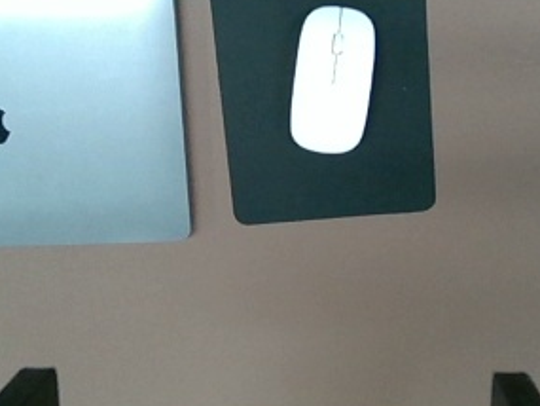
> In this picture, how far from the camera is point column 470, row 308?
0.622 m
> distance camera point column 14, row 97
0.577 m
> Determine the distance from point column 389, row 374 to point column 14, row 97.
0.384 m
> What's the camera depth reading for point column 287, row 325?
0.634 m
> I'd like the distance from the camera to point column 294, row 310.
0.630 m
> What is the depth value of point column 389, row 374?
0.644 m
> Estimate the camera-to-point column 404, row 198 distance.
0.595 m
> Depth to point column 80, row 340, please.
0.647 m
